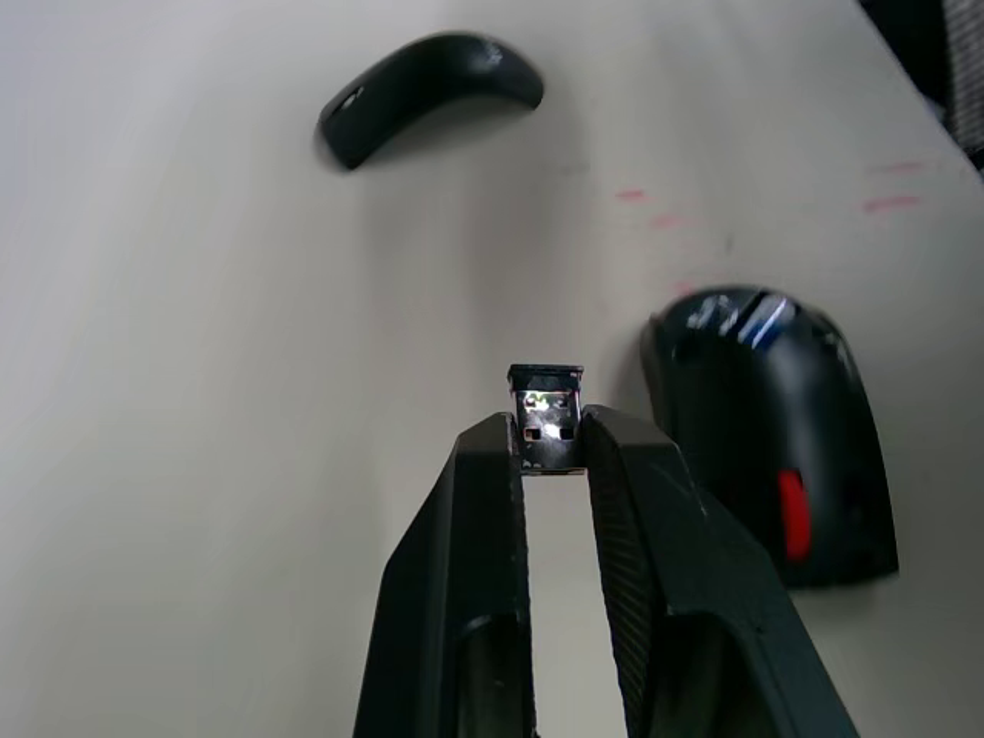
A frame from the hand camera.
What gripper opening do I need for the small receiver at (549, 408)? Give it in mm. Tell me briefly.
To grasp the small receiver at (549, 408), the gripper must open about 11 millimeters.
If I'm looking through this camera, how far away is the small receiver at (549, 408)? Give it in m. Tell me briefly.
The small receiver at (549, 408) sits 0.102 meters from the camera.
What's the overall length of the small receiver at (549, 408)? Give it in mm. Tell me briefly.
Lengthwise, the small receiver at (549, 408) comes in at around 18 millimeters.
